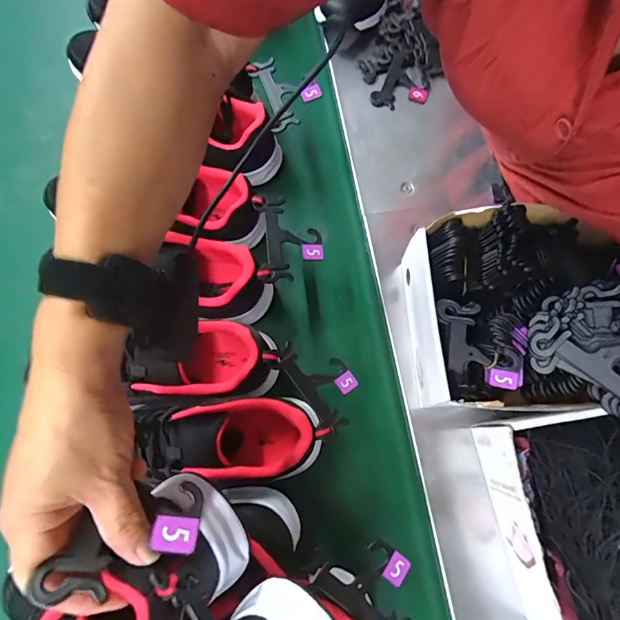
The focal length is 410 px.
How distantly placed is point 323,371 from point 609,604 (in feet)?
1.032

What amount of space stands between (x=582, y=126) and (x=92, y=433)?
0.303 meters

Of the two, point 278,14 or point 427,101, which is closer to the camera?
point 278,14

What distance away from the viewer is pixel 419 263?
16.31 inches

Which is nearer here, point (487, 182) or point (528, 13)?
point (528, 13)

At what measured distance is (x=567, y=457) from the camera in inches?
14.87

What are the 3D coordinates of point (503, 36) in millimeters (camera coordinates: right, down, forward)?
(103, -146, 218)

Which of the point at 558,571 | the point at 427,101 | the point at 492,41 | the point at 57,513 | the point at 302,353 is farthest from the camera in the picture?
the point at 427,101

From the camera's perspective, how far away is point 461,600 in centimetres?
47.9

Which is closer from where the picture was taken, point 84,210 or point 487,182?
point 84,210

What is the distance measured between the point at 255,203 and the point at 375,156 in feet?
0.626

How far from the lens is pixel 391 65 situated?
0.572 metres

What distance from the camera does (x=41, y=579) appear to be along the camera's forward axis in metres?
0.193

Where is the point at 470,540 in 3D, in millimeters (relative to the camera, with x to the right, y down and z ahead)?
(180, 260, 460)

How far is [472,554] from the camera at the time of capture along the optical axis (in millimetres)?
459

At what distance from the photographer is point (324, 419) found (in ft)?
1.291

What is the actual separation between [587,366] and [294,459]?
0.263 m

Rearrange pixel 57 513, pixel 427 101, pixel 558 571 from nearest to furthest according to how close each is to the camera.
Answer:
pixel 57 513
pixel 558 571
pixel 427 101

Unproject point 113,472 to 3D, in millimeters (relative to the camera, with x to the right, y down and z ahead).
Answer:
(-101, 83, 210)

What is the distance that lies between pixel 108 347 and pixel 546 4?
0.900 ft

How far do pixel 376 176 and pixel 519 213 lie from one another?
19.1 centimetres

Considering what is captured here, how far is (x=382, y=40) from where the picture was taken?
58.7 centimetres

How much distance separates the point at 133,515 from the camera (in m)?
0.214
